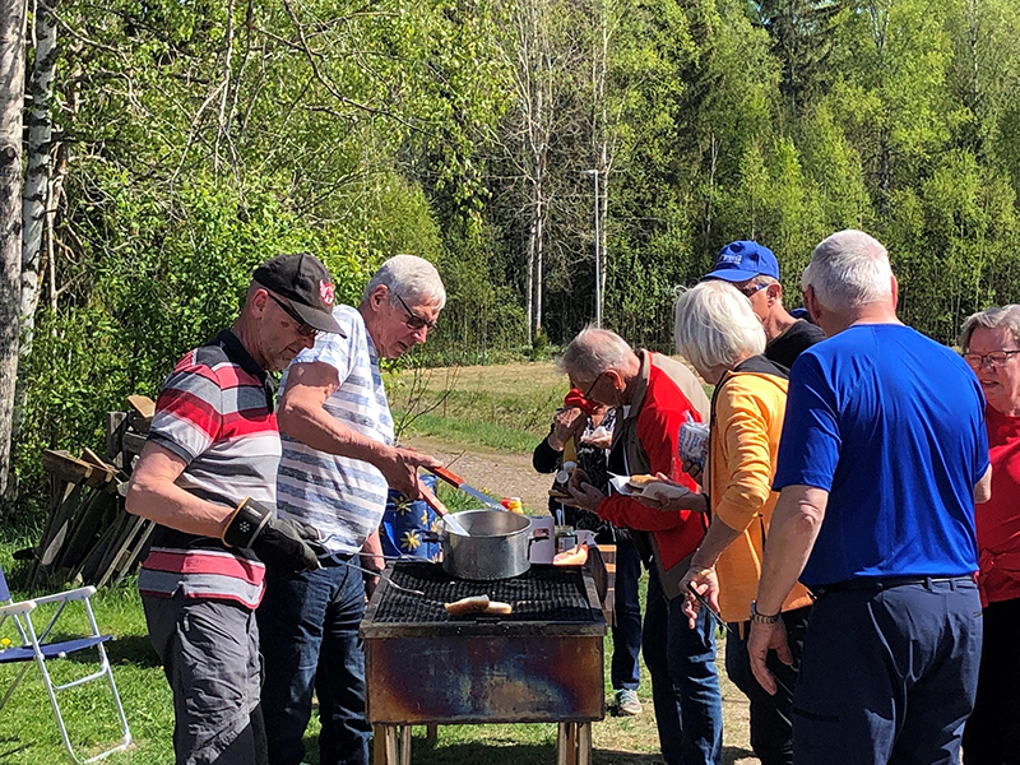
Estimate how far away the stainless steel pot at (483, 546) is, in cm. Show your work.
Opposite edges: (441, 545), (529, 545)
Actual size ≈ 28.3 cm
Apparent size = 529 - 441 = 88 px
Focal length ≈ 1150 px
Depth = focal length × actual size / apparent size = 1150 × 28.3 / 88 = 369.8 cm
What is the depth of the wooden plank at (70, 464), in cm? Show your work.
Opposite edges: (41, 455), (90, 477)
Actual size ≈ 35.5 cm
Apparent size = √((90 - 41)² + (477 - 455)²) = 54 px
Depth = focal length × actual size / apparent size = 1150 × 35.5 / 54 = 756.0 cm
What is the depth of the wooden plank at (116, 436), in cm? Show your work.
Opposite edges: (117, 411), (117, 469)
Actual size ≈ 38.7 cm
Apparent size = 469 - 411 = 58 px
Depth = focal length × actual size / apparent size = 1150 × 38.7 / 58 = 767.3 cm
